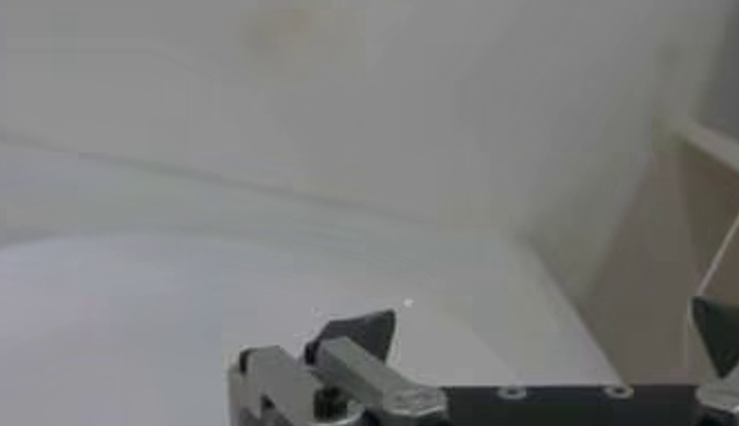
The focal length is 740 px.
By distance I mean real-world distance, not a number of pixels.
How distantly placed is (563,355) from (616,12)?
1.152 feet

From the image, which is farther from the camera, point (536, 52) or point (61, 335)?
point (536, 52)

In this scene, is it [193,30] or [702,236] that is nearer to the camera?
[193,30]

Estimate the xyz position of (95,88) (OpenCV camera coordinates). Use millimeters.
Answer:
(-224, -106, 663)

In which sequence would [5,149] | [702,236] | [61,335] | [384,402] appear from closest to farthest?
[384,402] → [61,335] → [5,149] → [702,236]

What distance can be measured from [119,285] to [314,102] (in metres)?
0.284

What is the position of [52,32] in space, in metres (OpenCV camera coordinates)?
(-0.253, -0.148, 0.648)

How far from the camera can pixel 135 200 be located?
1.987 ft

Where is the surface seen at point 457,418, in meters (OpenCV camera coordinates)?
(0.019, 0.043, 0.160)

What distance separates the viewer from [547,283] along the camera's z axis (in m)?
0.646

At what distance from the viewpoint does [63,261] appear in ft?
1.465

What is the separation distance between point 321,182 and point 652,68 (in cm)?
34.5

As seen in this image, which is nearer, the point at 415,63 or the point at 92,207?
the point at 92,207

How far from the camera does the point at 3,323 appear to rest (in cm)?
40.3

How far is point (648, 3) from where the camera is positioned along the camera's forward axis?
677 millimetres

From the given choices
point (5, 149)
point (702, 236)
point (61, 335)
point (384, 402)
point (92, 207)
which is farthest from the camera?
point (702, 236)

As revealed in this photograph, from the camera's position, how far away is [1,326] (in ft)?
1.315

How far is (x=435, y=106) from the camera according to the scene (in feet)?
2.272

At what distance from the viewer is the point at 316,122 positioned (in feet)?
2.257

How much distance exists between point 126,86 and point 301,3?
0.530ft

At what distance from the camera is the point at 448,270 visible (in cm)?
62.1

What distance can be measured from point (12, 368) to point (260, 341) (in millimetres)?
119

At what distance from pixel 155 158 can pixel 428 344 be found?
12.96 inches
